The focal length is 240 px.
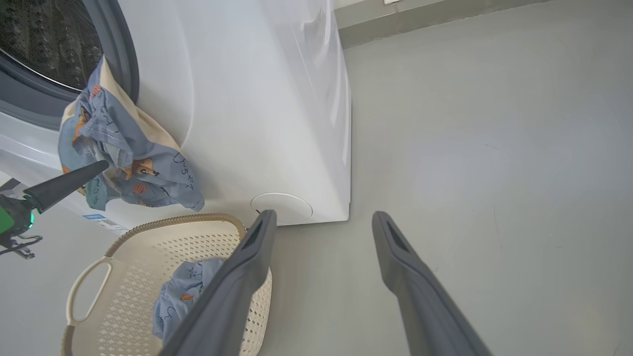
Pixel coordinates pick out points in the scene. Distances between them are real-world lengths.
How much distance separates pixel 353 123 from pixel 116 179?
1.597 ft

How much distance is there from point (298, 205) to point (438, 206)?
241mm

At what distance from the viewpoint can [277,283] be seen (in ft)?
1.379

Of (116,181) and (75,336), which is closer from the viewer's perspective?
(116,181)

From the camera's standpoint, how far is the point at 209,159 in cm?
32.2

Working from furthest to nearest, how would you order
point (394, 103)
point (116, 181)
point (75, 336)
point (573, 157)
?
point (394, 103) → point (573, 157) → point (75, 336) → point (116, 181)

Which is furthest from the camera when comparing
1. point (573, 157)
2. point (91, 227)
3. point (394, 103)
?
point (91, 227)

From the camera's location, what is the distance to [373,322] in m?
0.339

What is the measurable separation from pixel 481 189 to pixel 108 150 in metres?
0.540

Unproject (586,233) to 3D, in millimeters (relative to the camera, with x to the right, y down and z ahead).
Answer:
(379, 81, 319)

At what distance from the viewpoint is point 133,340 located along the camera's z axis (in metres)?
0.394

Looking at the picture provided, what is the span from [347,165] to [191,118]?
0.286 meters

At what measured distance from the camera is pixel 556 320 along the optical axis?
0.906ft

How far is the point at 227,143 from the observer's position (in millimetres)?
295

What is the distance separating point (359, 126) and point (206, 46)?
0.442m

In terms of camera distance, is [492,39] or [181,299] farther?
[492,39]

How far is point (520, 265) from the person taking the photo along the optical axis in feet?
1.066

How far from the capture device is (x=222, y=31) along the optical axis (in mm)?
193

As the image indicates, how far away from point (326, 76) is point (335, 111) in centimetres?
6.5

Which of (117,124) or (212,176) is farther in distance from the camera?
(212,176)

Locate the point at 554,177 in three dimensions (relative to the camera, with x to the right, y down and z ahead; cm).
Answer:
(38.9, 0.1, 37.9)

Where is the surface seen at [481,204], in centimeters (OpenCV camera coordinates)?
(27.2, 4.6, 39.3)

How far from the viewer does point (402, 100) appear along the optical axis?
0.606 m
